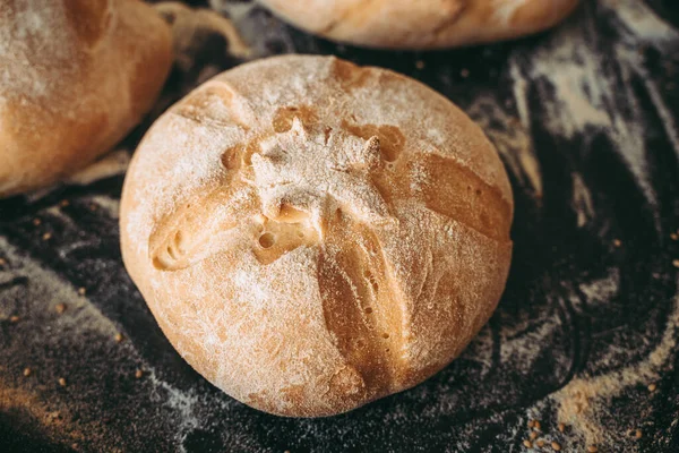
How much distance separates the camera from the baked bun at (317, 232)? roughly 32.7cm
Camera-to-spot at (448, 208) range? roughly 34.2cm
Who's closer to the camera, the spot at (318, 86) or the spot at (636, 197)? the spot at (318, 86)
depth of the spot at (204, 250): roughly 33.5cm
